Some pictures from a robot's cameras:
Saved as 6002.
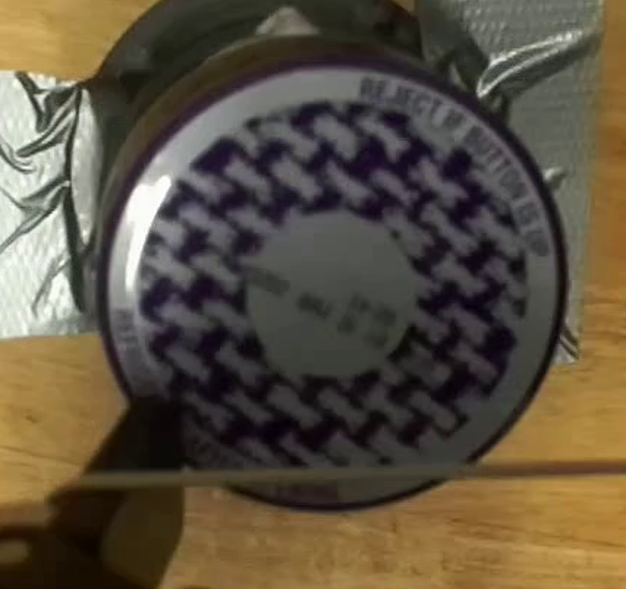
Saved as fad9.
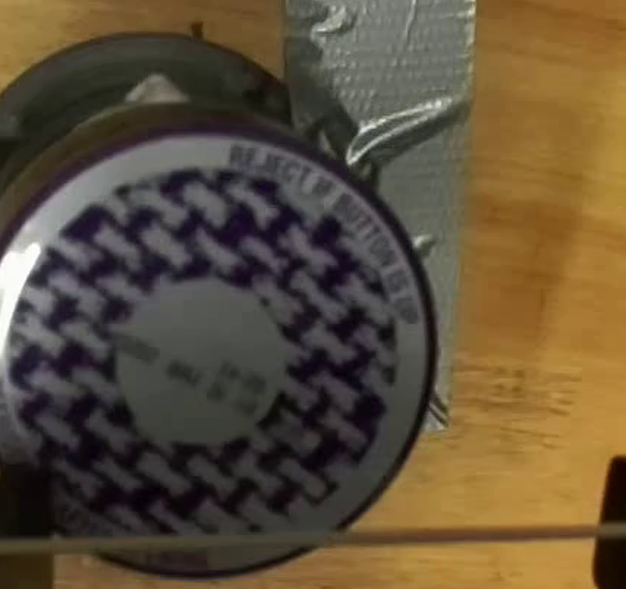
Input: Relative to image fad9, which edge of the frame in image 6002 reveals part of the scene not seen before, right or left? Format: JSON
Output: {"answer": "left"}
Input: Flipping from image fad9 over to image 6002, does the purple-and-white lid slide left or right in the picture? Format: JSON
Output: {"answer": "right"}
